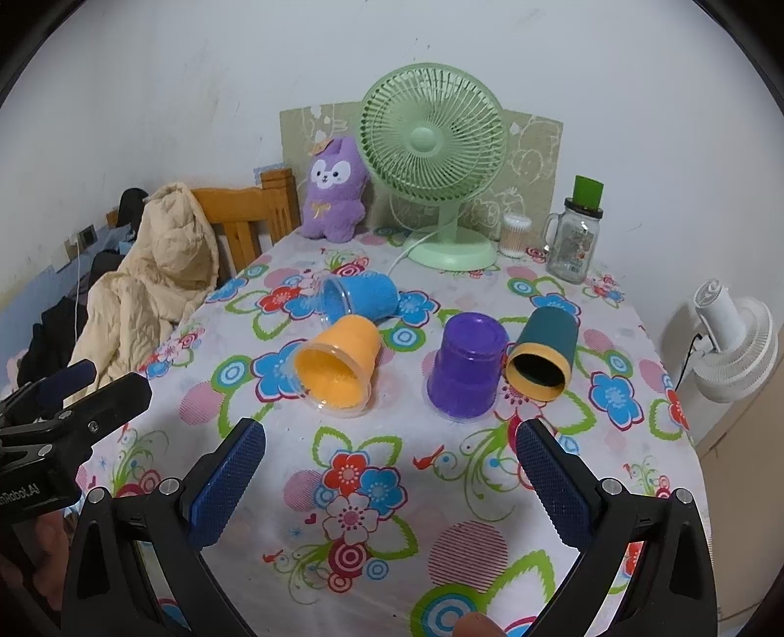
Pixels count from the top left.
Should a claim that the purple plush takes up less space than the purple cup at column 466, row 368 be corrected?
Yes.

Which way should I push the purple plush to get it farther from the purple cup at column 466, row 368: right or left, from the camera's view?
Left.

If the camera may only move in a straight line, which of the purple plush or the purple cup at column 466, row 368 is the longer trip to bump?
The purple plush.

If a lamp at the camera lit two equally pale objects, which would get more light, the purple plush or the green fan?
The green fan.

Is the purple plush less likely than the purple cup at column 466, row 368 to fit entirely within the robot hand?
Yes.

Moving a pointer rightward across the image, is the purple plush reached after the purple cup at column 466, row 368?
No.

